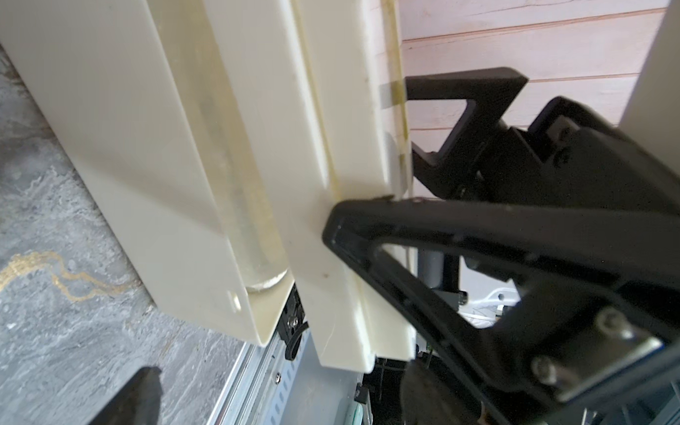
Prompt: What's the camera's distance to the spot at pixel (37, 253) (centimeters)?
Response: 10.5 centimeters

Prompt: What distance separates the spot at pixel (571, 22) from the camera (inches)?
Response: 18.8 inches

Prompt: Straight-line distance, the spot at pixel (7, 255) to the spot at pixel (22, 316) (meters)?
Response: 0.022 meters

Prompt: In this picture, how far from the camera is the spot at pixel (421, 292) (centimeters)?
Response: 10.4 centimeters

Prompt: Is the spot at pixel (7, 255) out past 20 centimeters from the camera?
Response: No

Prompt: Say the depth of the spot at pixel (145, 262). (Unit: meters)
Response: 0.138 meters

